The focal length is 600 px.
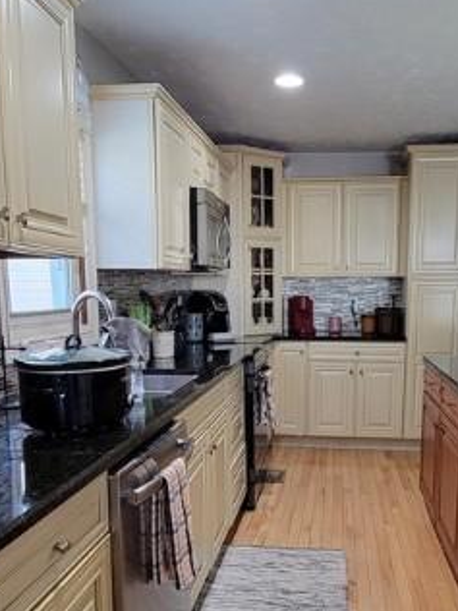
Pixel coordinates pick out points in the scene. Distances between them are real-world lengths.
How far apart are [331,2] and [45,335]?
182cm

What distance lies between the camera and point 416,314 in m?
4.78

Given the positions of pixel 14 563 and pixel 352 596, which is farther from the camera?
pixel 352 596

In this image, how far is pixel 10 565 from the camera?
1.02 m

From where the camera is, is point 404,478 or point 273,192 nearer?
point 404,478

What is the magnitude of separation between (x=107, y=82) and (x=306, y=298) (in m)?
2.67

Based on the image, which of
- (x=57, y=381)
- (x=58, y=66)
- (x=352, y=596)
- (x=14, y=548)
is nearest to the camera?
(x=14, y=548)

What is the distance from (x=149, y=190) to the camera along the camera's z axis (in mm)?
2944

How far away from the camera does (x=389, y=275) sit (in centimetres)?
516

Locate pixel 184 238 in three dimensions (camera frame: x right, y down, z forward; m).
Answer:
(-0.24, -0.34, 3.42)

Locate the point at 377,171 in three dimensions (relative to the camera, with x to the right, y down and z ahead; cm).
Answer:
(131, -112, 538)

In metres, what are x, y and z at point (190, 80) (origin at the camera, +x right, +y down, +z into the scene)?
(-0.21, -1.26, 3.69)

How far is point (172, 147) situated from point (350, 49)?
1.02 m

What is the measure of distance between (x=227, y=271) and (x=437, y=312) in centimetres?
171

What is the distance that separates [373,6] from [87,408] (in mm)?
2133

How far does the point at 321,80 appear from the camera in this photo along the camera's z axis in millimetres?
3629

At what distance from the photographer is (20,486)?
123 centimetres

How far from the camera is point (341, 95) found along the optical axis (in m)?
3.90

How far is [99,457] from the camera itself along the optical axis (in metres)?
1.43

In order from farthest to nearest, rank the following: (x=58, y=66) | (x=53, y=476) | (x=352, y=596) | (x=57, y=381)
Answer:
(x=352, y=596) → (x=58, y=66) → (x=57, y=381) → (x=53, y=476)

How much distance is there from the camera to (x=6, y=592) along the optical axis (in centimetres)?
101

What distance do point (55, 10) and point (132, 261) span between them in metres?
1.21

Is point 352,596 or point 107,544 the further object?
point 352,596
